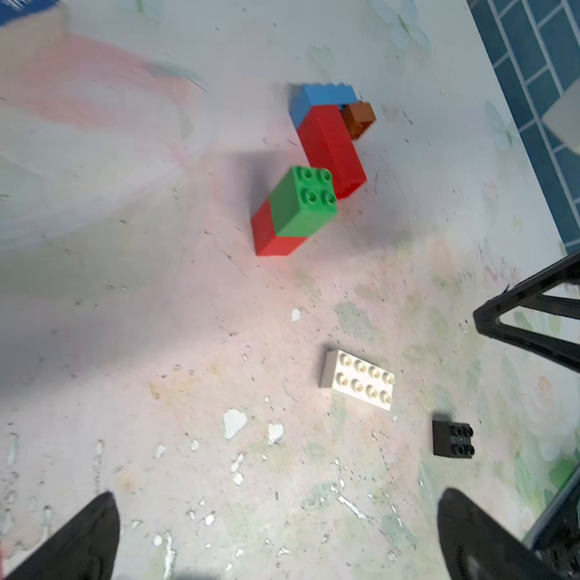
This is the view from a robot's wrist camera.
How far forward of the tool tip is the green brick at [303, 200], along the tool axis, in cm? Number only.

17.1

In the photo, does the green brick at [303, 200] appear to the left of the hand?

No.

